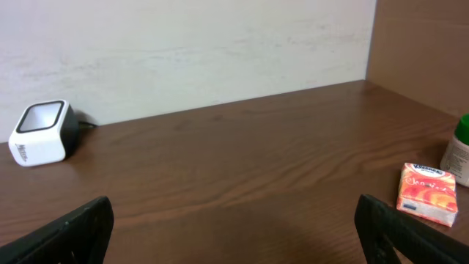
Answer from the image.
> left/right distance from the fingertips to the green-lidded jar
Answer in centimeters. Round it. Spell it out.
Right by twenty-nine centimetres.
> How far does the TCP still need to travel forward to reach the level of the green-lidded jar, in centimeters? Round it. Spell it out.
Twenty centimetres.
